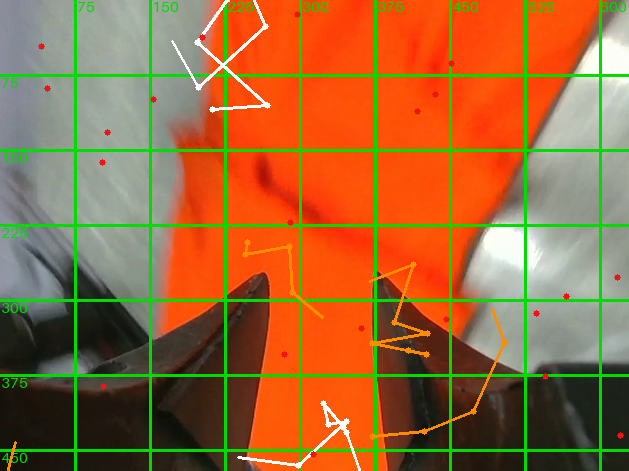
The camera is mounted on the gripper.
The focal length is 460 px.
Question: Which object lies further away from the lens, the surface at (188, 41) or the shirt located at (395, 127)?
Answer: The more distant is the surface at (188, 41).

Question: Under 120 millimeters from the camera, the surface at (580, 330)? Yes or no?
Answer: No.

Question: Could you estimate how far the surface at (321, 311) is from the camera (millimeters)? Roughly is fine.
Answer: Maybe 292 millimeters.

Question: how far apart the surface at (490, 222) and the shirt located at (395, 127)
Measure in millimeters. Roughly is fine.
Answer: It's about 67 millimeters.

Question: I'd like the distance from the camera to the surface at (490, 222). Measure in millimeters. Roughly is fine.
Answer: 215 millimeters.

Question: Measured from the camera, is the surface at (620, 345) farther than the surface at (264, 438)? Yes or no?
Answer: No.

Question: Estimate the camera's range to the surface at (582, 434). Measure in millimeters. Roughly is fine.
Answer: Looks like 30 millimeters.

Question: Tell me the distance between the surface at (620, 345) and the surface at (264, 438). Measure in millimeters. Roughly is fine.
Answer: Close to 261 millimeters.

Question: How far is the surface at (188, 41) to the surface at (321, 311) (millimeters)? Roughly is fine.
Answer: Straight line: 230 millimeters.

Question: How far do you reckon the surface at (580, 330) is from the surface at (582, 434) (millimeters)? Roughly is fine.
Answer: I'd say 194 millimeters.

